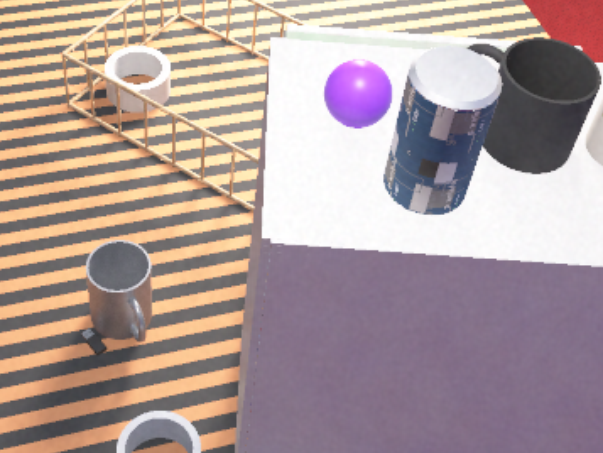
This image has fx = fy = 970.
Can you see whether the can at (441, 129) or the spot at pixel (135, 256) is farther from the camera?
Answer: The spot at pixel (135, 256)
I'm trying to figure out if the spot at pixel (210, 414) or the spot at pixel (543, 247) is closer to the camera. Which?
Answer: The spot at pixel (543, 247)
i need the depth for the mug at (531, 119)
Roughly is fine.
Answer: Around 76cm
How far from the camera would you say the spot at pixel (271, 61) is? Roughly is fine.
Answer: Around 86cm
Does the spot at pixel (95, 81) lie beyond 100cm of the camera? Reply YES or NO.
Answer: YES
